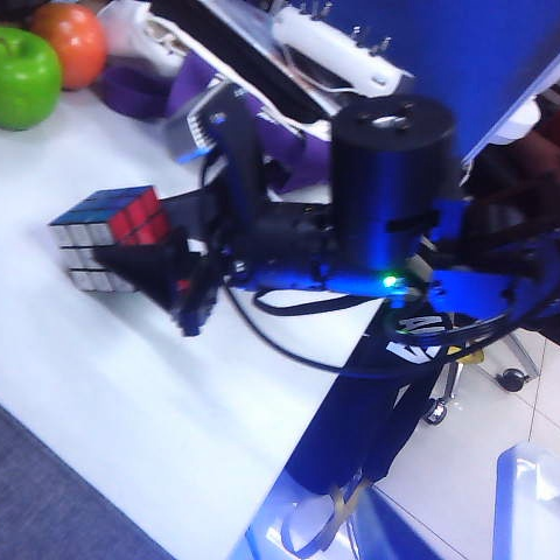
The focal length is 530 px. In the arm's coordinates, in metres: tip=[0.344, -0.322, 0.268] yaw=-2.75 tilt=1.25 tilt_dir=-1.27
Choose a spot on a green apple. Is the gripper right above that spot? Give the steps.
Green apple: at (11, 64)
Where the gripper would land: below the image
Error right in the image ≈ -0.129 m
Error up in the image ≈ 0.379 m
Image right, in the arm's axes = (cos(yaw), sin(yaw)) = (cos(-2.75), sin(-2.75)) = (-0.924, -0.382)
Image up, in the arm's axes = (-sin(yaw), cos(yaw)) = (0.382, -0.924)
Move = error right × image right + error up × image up = -0.129 × (-0.924, -0.382) + 0.379 × (0.382, -0.924) = (0.264, -0.301) m
New position = tip + move = (0.344, -0.322) + (0.264, -0.301) = (0.608, -0.623) m
Distance to move = √(0.264² + (-0.301)²) = 0.400 m
Lined up (within 0.02 m)? 0.400 ≥ 0.02, so no
